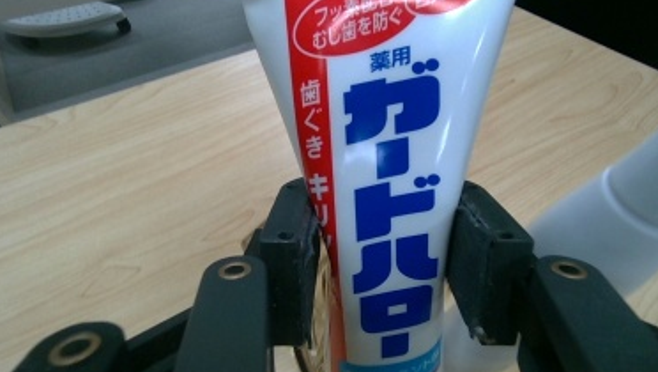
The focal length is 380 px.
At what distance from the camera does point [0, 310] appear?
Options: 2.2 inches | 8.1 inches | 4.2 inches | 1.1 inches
8.1 inches
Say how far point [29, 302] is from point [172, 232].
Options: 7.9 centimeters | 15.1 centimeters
7.9 centimeters
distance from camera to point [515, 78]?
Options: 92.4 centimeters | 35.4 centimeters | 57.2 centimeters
35.4 centimeters
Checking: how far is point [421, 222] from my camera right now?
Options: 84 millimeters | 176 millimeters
84 millimeters
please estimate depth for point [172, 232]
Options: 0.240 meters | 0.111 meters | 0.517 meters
0.240 meters
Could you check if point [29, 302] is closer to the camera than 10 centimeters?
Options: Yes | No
No
